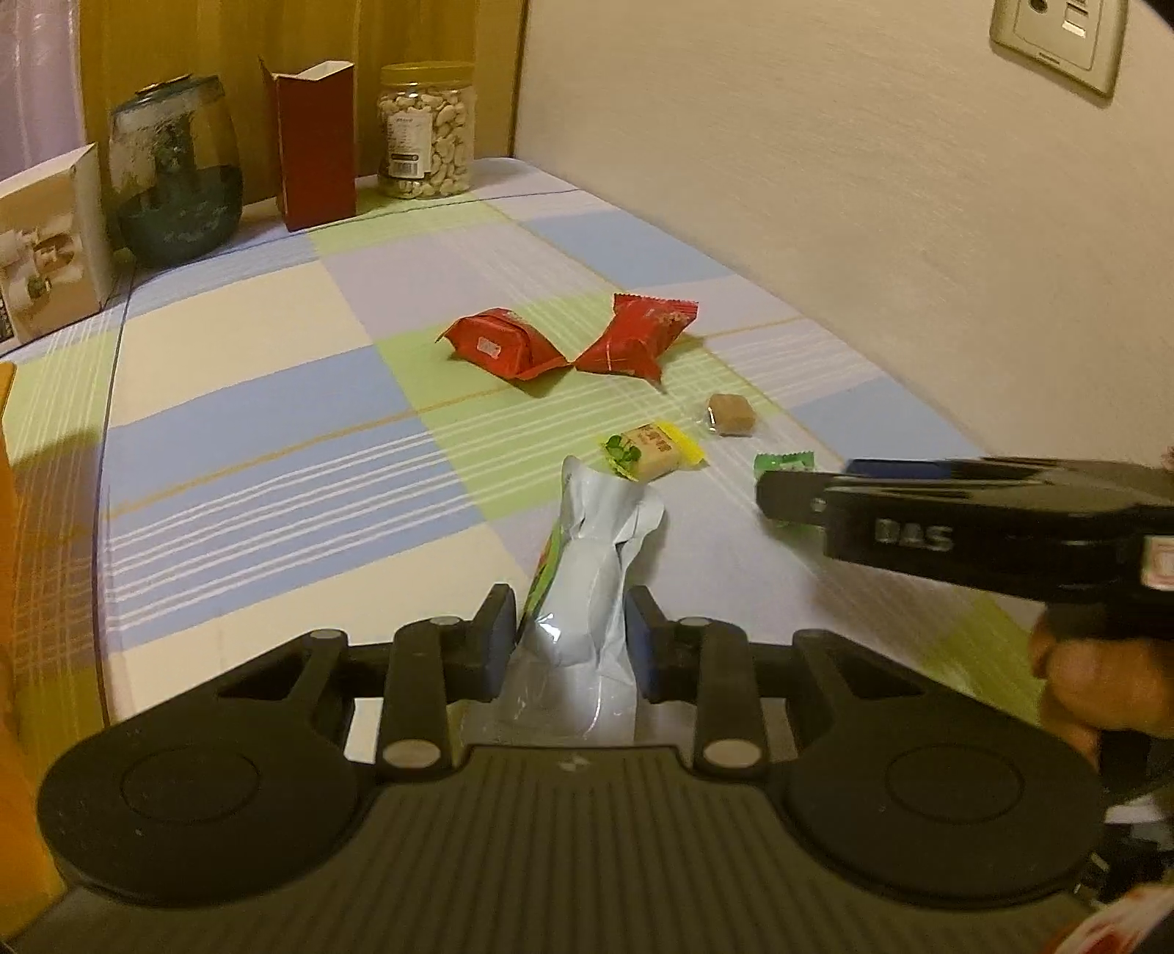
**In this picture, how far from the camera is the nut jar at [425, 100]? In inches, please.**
16.2 inches, roughly.

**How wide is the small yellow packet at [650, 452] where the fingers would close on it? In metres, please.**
Around 0.024 metres across.

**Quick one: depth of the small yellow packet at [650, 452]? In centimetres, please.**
23.5 centimetres, roughly.

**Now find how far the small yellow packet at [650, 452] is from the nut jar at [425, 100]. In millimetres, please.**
I get 407 millimetres.

